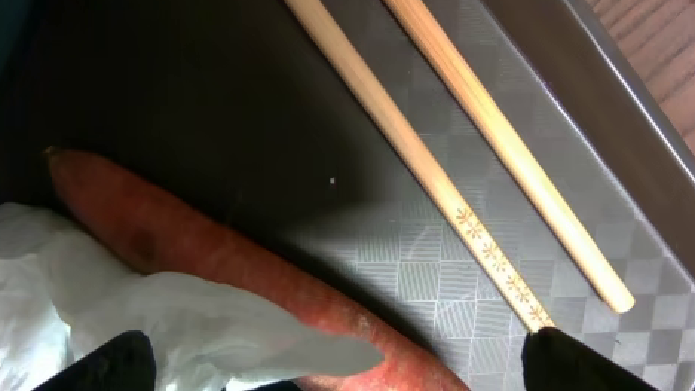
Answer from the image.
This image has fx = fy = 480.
From the camera's viewpoint, the closer of the spot at (379,33) and the spot at (605,372) is the spot at (605,372).
When the spot at (664,333) and the spot at (216,176) are compared by distance to the camera, the closer is the spot at (216,176).
Looking through the camera, the spot at (422,131) is about one hundred thirty-three millimetres away.
The distance between the lens and the spot at (320,223) is one hundred thirty-five millimetres.
The spot at (66,177) has a depth from the camera of one hundred ten millimetres.
The vector from the spot at (422,131) to the spot at (379,33) has a length of twenty-nine millimetres.
Straight-line distance, the spot at (664,333) to the spot at (320,223): one hundred twenty millimetres.
